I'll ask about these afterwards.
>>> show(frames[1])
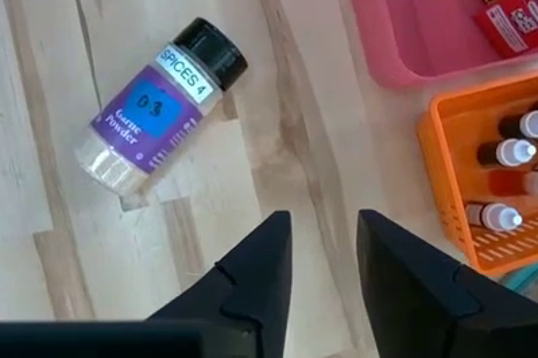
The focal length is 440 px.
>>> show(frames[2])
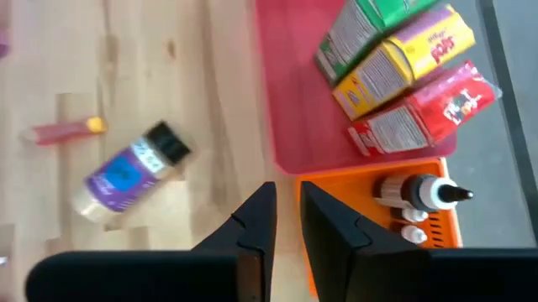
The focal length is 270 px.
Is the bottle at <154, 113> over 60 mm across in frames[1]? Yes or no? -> No
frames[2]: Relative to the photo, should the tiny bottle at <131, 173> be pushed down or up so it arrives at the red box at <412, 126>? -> up
